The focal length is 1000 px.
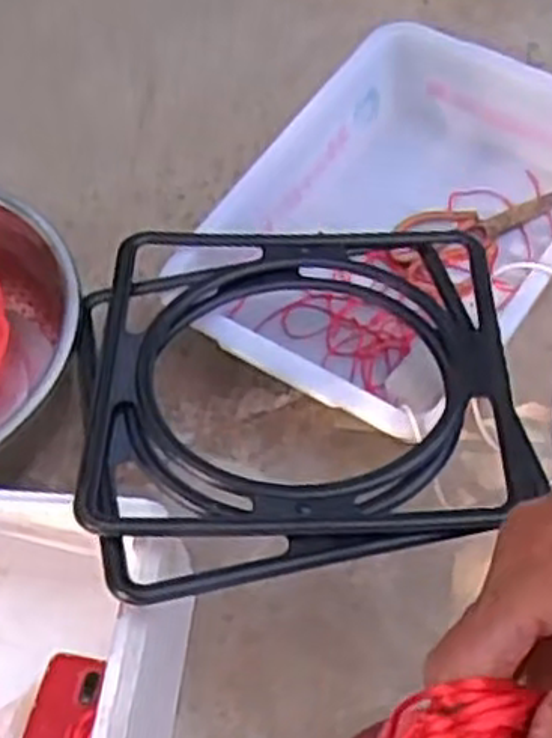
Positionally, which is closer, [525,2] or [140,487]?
[140,487]

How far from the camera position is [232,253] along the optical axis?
0.93m

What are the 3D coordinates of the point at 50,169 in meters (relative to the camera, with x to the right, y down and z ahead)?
(-0.242, -0.214, 1.124)

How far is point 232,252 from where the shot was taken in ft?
3.06

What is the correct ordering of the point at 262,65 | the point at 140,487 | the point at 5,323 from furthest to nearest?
the point at 262,65
the point at 5,323
the point at 140,487

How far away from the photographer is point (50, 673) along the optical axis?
81.3 cm

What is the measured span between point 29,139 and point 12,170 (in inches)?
1.58

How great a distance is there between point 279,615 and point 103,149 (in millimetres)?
580

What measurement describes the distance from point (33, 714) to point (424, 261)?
0.53m

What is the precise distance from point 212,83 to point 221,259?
1.037 ft

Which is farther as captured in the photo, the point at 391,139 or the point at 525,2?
the point at 525,2

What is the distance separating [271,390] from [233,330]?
0.10 metres

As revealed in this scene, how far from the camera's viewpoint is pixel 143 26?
1196 millimetres

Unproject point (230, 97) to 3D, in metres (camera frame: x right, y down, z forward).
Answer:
(-0.048, -0.300, 1.140)

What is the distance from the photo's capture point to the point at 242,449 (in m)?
0.93

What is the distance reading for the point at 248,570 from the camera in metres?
0.70

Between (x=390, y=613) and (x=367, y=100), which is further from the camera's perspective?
(x=367, y=100)

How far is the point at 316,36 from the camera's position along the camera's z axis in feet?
3.80

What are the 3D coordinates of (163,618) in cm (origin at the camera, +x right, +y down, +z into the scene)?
(-7.7, 17.2, 69.2)

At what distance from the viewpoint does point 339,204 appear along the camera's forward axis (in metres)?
1.05

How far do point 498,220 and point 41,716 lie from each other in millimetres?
625

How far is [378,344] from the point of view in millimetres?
959

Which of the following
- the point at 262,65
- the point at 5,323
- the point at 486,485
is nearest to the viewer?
the point at 486,485
